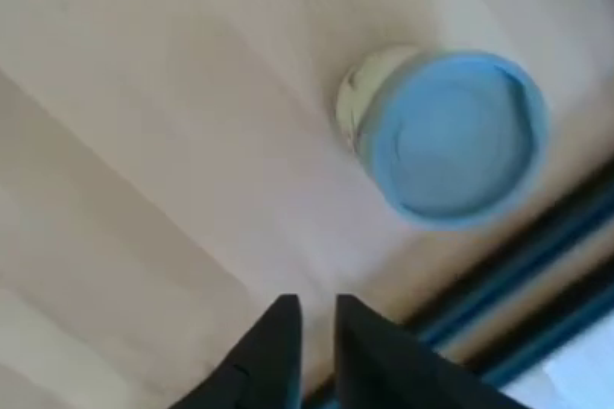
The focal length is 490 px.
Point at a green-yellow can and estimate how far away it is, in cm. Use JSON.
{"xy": [446, 133], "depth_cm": 18.4}
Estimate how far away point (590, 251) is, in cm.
28.8
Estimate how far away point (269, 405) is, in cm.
6.0
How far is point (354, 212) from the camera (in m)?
0.277
